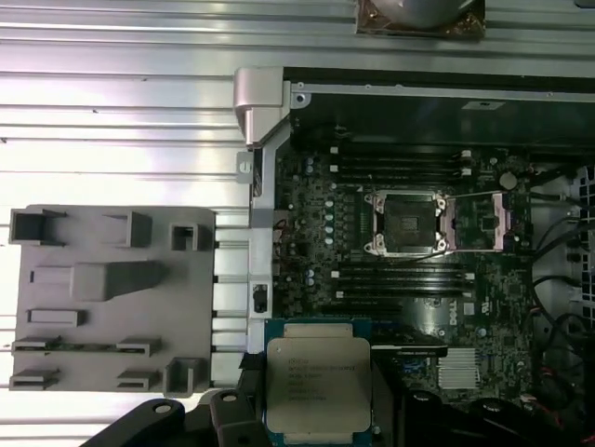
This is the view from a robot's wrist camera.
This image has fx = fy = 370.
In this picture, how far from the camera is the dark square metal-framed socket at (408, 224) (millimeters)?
414 millimeters
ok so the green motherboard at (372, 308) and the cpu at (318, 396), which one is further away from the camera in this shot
The green motherboard
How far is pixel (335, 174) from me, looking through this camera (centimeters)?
41.3 centimeters
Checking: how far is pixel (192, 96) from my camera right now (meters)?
0.438 meters
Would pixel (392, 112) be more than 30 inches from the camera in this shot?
No
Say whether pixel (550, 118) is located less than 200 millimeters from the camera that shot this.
No
